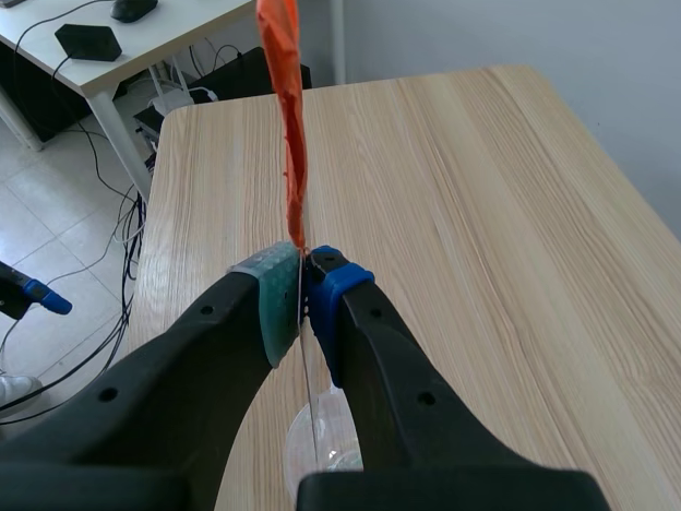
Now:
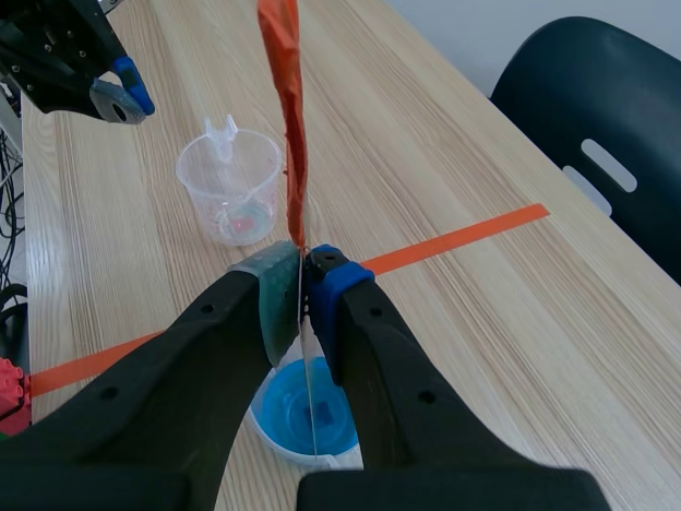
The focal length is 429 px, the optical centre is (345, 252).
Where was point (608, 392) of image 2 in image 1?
out of view
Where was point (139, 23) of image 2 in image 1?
[276, 130]
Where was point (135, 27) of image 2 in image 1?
[272, 135]
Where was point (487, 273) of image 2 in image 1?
out of view
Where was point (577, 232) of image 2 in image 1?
out of view
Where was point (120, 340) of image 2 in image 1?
out of view
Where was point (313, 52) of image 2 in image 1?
[474, 192]
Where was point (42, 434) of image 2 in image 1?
on the gripper
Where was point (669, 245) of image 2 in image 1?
out of view
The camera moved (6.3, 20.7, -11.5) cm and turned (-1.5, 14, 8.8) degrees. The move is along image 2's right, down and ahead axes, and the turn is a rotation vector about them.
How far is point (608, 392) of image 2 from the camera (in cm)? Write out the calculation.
Match in image 1: out of view, so can't triangulate
Estimated depth ≈ 36.8 cm
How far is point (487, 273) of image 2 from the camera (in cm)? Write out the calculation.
Match in image 1: out of view, so can't triangulate
Estimated depth ≈ 43.5 cm
